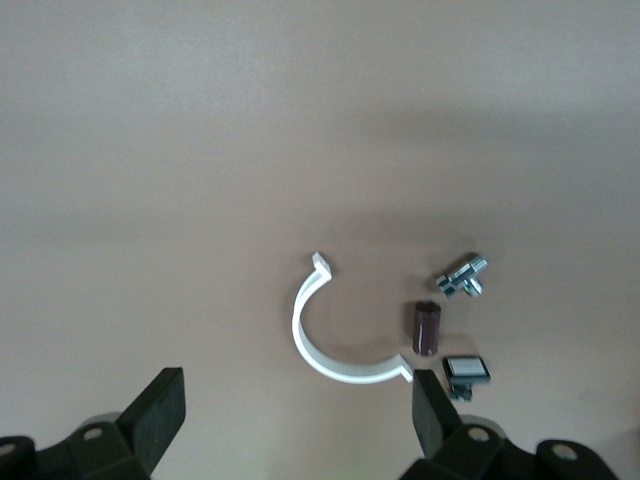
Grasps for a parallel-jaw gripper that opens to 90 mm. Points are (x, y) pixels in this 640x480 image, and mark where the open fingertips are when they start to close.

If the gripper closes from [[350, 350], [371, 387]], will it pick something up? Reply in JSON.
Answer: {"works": true}

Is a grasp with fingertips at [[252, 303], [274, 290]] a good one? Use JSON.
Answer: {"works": false, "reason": "misses"}

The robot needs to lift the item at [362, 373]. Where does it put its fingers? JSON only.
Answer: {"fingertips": [[299, 357], [325, 344]]}

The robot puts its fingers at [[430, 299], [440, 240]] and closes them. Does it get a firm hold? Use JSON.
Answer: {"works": false, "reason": "slips"}

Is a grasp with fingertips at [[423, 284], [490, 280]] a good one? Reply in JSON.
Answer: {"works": true}

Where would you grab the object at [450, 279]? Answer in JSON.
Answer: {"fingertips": [[461, 301], [474, 242]]}

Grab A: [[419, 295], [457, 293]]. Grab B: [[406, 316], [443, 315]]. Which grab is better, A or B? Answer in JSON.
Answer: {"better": "B", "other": "slips"}

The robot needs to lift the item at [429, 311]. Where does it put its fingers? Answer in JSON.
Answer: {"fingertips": [[404, 325], [444, 324]]}

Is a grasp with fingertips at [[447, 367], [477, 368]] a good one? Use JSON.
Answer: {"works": false, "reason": "too_narrow"}

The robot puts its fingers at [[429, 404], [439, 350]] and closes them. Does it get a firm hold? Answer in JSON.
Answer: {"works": false, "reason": "slips"}

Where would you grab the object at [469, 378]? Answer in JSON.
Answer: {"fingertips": [[441, 380], [487, 357]]}

